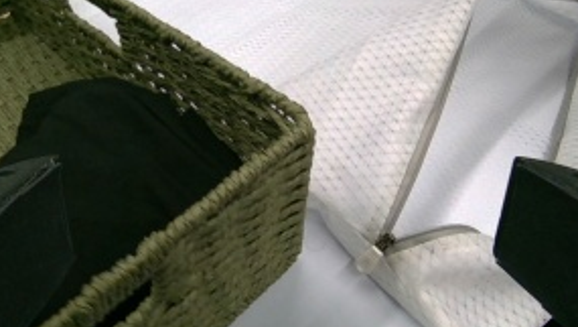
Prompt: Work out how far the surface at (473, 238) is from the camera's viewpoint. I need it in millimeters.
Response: 247 mm.

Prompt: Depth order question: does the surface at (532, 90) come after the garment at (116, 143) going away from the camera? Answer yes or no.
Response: Yes.

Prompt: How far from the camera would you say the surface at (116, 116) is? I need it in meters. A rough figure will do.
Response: 0.23 m.

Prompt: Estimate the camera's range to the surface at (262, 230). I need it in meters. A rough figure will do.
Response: 0.21 m.

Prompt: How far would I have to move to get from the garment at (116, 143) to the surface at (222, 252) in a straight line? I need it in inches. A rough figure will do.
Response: 3 in.

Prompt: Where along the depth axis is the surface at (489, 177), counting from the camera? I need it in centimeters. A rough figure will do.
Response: 32 cm.

